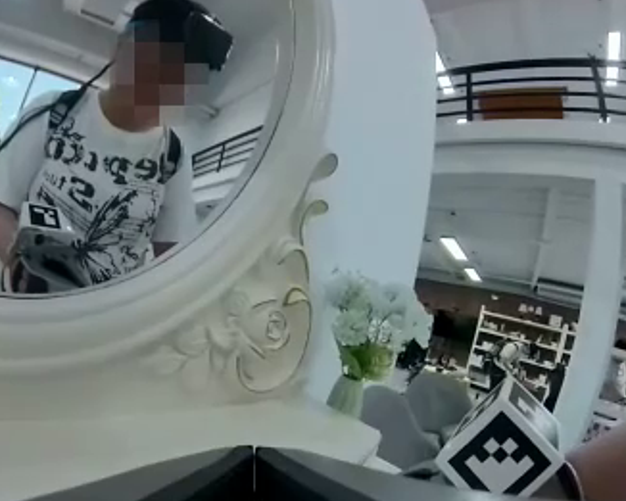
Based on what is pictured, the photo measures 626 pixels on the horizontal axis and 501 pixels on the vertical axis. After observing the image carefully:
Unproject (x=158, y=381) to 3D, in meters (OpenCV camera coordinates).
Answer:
(-0.137, 0.115, 0.217)

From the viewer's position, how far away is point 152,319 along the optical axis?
0.660ft

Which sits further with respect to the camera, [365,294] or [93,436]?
[365,294]

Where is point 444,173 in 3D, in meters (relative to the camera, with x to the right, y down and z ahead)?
(1.340, -0.799, 2.957)

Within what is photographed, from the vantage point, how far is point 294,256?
336 mm

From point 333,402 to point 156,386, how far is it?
276 millimetres

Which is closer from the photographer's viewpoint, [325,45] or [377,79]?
[325,45]

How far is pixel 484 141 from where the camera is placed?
8.784ft

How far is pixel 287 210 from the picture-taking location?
12.45 inches

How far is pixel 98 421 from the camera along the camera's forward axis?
0.564 ft

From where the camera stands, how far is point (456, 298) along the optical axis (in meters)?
5.04

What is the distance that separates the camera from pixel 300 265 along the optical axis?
1.144ft

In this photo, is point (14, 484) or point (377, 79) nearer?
point (14, 484)

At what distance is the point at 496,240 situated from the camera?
13.992ft

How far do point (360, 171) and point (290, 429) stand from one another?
16.68 inches

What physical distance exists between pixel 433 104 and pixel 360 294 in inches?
35.23

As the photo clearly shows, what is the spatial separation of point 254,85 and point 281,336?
292 mm
